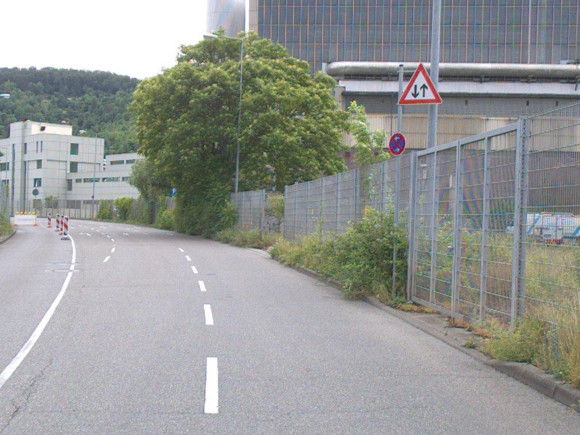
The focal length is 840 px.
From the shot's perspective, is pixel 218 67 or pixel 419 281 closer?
pixel 419 281

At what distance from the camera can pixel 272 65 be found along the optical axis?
51.7 meters

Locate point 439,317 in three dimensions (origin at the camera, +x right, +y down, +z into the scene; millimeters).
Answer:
(2416, 1543, 13690)

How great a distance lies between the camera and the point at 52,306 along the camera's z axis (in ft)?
47.9

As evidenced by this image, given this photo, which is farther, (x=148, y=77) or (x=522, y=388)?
(x=148, y=77)

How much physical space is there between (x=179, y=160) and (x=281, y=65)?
907 centimetres

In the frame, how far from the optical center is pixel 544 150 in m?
9.70

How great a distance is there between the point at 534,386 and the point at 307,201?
20025mm

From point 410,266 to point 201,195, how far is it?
40086mm

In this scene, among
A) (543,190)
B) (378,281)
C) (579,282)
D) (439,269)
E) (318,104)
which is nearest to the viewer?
(579,282)

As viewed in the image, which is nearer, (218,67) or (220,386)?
(220,386)

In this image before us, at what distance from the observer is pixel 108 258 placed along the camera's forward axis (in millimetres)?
30002

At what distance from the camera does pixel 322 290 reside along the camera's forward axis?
61.6ft

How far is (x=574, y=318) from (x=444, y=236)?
5.12 m

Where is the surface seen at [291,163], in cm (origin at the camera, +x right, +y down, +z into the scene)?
(10, -354, 5776)

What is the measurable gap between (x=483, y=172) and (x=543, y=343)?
3445 millimetres

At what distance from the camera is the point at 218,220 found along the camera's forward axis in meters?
49.4

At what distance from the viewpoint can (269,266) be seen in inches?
1058

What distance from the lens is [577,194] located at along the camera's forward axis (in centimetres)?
884

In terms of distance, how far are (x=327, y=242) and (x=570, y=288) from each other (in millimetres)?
14195

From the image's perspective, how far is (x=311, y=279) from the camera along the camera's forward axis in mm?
22069

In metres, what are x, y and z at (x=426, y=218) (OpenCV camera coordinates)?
(2.37, 0.02, 14.73)

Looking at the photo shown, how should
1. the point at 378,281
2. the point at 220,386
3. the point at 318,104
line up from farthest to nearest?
the point at 318,104
the point at 378,281
the point at 220,386
